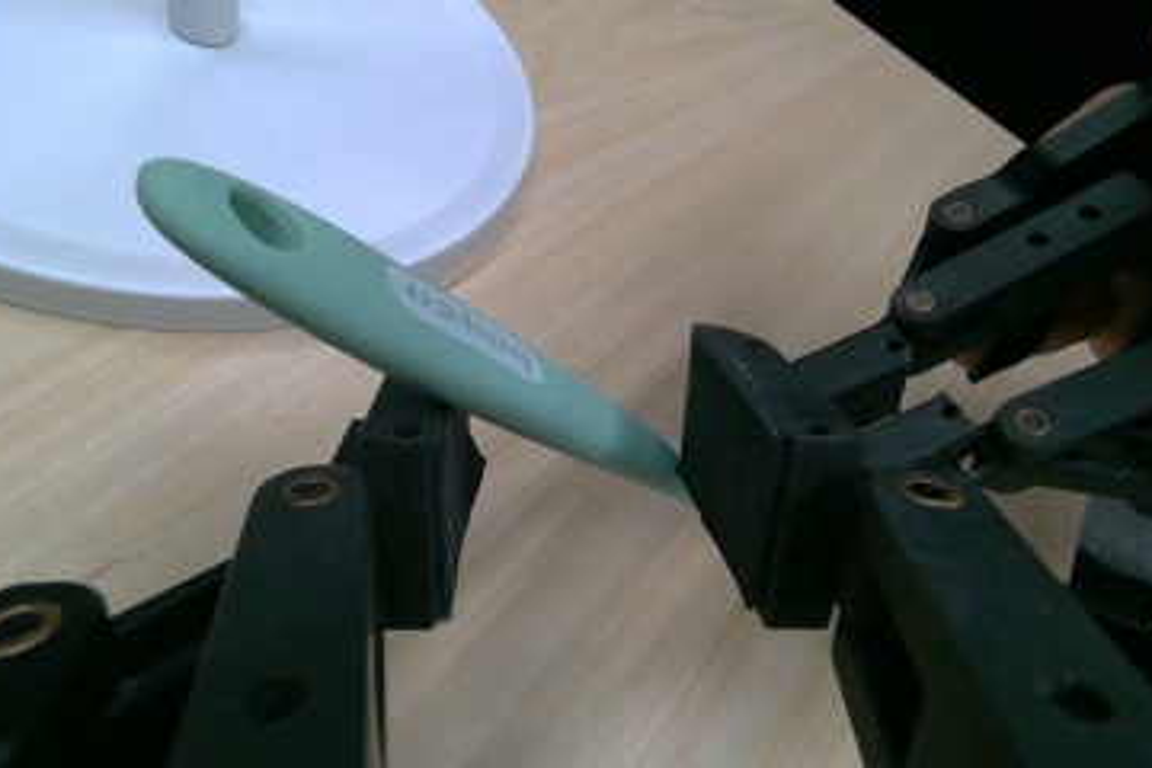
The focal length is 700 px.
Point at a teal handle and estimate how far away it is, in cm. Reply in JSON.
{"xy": [302, 267], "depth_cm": 7.3}
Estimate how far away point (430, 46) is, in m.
0.240
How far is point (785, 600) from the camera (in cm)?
8.4
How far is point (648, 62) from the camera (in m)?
0.309
